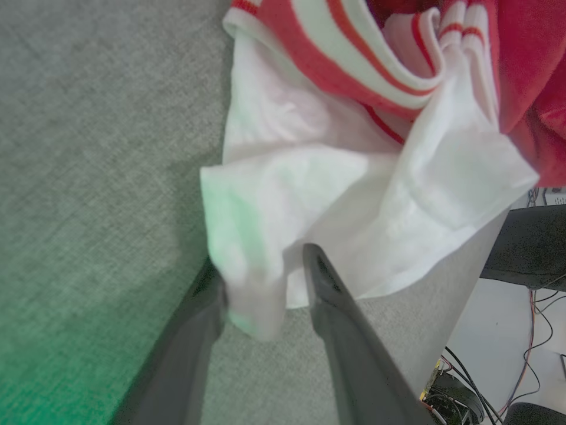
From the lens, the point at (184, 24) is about 0.08 m away.
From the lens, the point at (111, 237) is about 0.08 m away.
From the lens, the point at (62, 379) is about 0.08 m away.
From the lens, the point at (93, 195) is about 0.08 m away.
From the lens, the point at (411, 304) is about 0.18 m away.
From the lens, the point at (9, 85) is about 0.06 m away.
